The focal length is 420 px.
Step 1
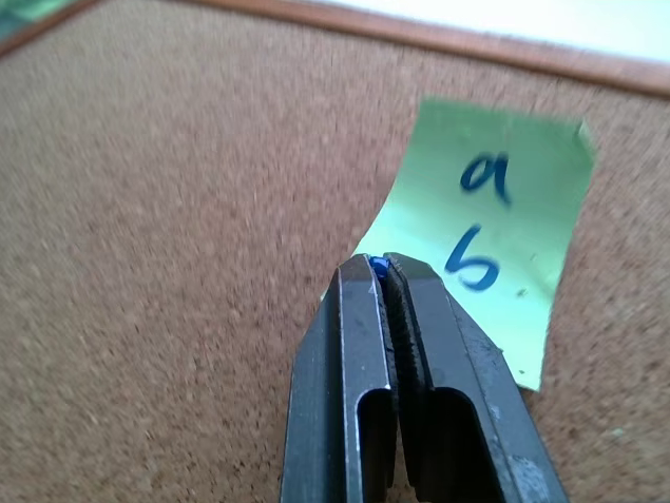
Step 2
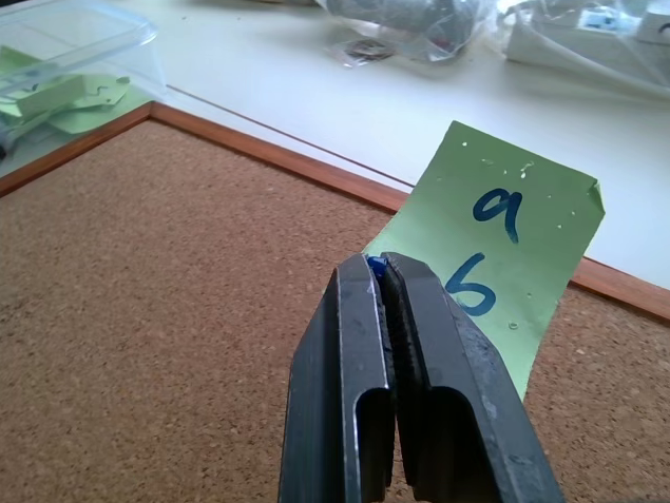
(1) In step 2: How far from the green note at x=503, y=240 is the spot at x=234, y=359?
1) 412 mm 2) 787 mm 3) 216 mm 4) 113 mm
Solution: 4
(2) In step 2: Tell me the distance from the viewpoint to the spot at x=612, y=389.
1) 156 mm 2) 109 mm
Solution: 1
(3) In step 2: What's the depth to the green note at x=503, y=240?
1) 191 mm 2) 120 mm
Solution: 2
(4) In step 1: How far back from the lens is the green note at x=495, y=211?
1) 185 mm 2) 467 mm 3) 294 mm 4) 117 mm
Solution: 4
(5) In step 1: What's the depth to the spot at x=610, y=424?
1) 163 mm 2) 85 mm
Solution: 2
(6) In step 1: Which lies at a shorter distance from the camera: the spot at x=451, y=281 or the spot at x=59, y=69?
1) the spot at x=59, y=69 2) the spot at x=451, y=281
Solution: 2
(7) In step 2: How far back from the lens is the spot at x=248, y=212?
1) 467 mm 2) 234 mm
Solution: 2
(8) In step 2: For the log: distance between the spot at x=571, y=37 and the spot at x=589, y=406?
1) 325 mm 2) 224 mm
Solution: 1
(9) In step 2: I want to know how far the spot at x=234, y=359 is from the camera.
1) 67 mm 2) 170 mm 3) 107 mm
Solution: 2
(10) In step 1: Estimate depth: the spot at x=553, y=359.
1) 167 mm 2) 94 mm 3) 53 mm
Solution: 2
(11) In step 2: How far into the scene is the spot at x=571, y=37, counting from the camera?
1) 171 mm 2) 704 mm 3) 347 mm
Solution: 3
